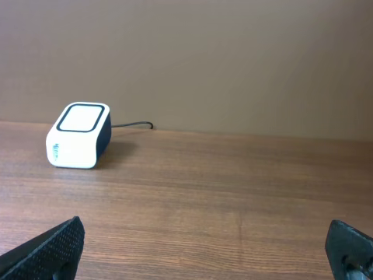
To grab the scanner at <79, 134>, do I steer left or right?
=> The answer is left.
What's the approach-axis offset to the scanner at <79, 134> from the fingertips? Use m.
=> Approx. 0.337 metres.
